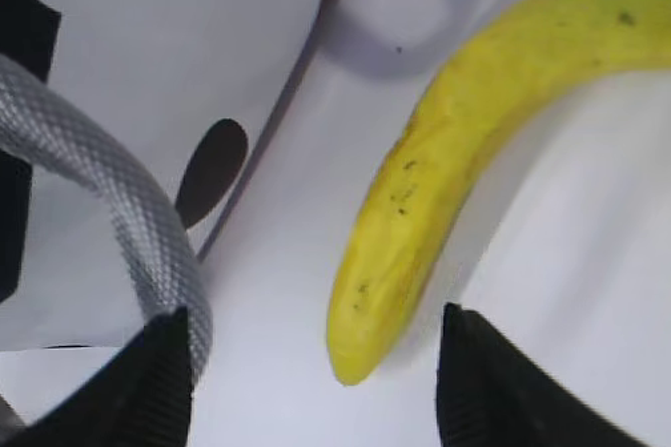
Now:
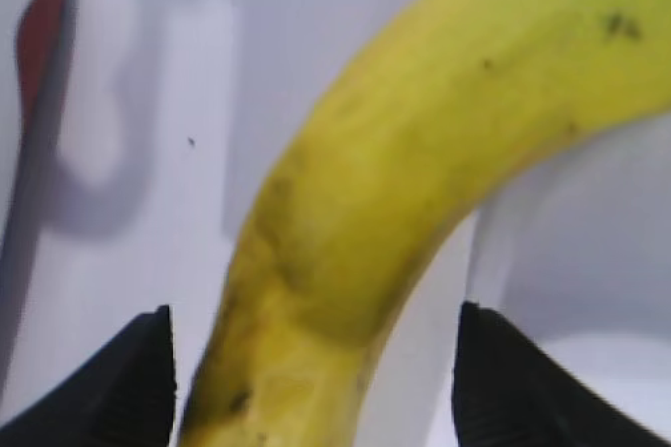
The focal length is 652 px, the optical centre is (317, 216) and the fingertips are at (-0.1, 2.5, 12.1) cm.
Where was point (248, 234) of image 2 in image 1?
[428, 94]
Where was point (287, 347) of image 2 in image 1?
[436, 146]
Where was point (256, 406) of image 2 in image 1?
[416, 170]
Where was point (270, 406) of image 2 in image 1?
[423, 171]
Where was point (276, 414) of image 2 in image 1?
[424, 176]
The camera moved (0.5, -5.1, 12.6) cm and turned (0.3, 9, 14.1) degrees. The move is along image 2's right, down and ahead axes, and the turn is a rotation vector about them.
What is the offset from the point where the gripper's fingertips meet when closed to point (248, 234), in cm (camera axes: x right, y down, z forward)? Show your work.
Match in image 1: (428, 94)
Lens distortion: small
With the camera's turn undone = (428, 94) rotated by (-0.3, -9, -14.1) degrees = (293, 88)
Parallax in y = 88 − 234 = -146 px
Pixels from centre = 88 − 216 = -128 px
Depth = (focal length × move down − pixels from centre × move ahead) / parallax = (652 × (-5.1) − (-128) × 12.6) / (-146) = (-3325.2 − (-1612.8)) / (-146) = -1712.4 / (-146) = 11.7 cm
Right of the camera = (x − centre x) × depth / focal length = (248 − 317) × 11.7 / 652 = -1.2 cm
Down from the camera = (y − centre y) × depth / focal length = (234 − 216) × 11.7 / 652 = 0.3 cm
From the fingertips = (right, down, depth) − fingertips = (-1.2, 0.3, 11.7) − (-0.1, 2.5, 12.1) = (-1.1, -2.2, -0.4) cm
If I closed now, would that point be between the fingertips? no
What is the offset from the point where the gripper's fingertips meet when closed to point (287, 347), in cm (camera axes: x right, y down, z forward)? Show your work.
Match in image 1: (436, 146)
Lens distortion: small
With the camera's turn undone = (436, 146) rotated by (-0.3, -9, -14.1) degrees = (313, 136)
Parallax in y = 136 − 347 = -211 px
Pixels from centre = 136 − 216 = -80 px
Depth = (focal length × move down − pixels from centre × move ahead) / parallax = (652 × (-5.1) − (-80) × 12.6) / (-211) = (-3325.2 − (-1008)) / (-211) = -2317.2 / (-211) = 11.0 cm
Right of the camera = (x − centre x) × depth / focal length = (287 − 317) × 11.0 / 652 = -0.5 cm
Down from the camera = (y − centre y) × depth / focal length = (347 − 216) × 11.0 / 652 = 2.2 cm
From the fingertips = (right, down, depth) − fingertips = (-0.5, 2.2, 11.0) − (-0.1, 2.5, 12.1) = (-0.4, -0.3, -1.1) cm
If I closed now, would that point be between the fingertips? yes
